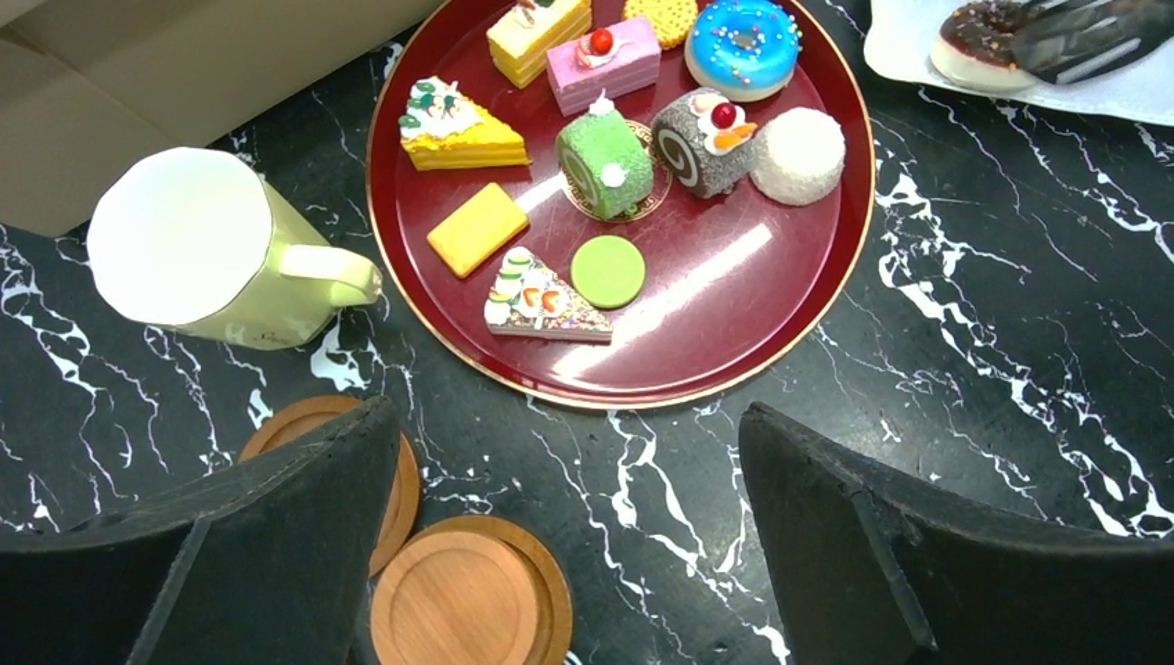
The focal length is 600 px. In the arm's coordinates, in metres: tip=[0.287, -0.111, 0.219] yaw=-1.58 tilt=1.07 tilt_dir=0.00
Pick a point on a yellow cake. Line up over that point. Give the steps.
Yellow cake: at (454, 137)
Going straight down, the gripper lands at: (575, 437)
Error right in the picture ≈ -0.071 m
Error up in the picture ≈ 0.171 m
Picture right, in the arm's axes = (cos(yaw), sin(yaw)) = (cos(-1.58), sin(-1.58)) = (-0.009, -1.000)
Picture up, in the arm's axes = (-sin(yaw), cos(yaw)) = (1.000, -0.009)
Move = error right × picture right + error up × picture up = -0.071 × (-0.009, -1.000) + 0.171 × (1.000, -0.009) = (0.172, 0.069) m
Goal = tip + move = (0.287, -0.111) + (0.172, 0.069) = (0.459, -0.042) m
Distance to move = √(0.172² + 0.069²) = 0.185 m
Lined up already (within 0.02 m)? 0.185 ≥ 0.02, so no
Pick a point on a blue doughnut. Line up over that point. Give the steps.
Blue doughnut: at (744, 38)
Going straight down, the gripper lands at: (575, 437)
Error right in the picture ≈ 0.103 m
Error up in the picture ≈ 0.238 m
Picture right, in the arm's axes = (cos(yaw), sin(yaw)) = (cos(-1.58), sin(-1.58)) = (-0.009, -1.000)
Picture up, in the arm's axes = (-sin(yaw), cos(yaw)) = (1.000, -0.009)
Move = error right × picture right + error up × picture up = 0.103 × (-0.009, -1.000) + 0.238 × (1.000, -0.009) = (0.237, -0.105) m
Goal = tip + move = (0.287, -0.111) + (0.237, -0.105) = (0.524, -0.216) m
Distance to move = √(0.237² + (-0.105)²) = 0.259 m
Lined up already (within 0.02 m)? 0.259 ≥ 0.02, so no
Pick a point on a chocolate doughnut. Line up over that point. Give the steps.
Chocolate doughnut: at (972, 56)
Going straight down, the gripper lands at: (575, 437)
Error right in the picture ≈ 0.233 m
Error up in the picture ≈ 0.218 m
Picture right, in the arm's axes = (cos(yaw), sin(yaw)) = (cos(-1.58), sin(-1.58)) = (-0.009, -1.000)
Picture up, in the arm's axes = (-sin(yaw), cos(yaw)) = (1.000, -0.009)
Move = error right × picture right + error up × picture up = 0.233 × (-0.009, -1.000) + 0.218 × (1.000, -0.009) = (0.216, -0.235) m
Goal = tip + move = (0.287, -0.111) + (0.216, -0.235) = (0.503, -0.346) m
Distance to move = √(0.216² + (-0.235)²) = 0.319 m
Lined up already (within 0.02 m)? 0.319 ≥ 0.02, so no
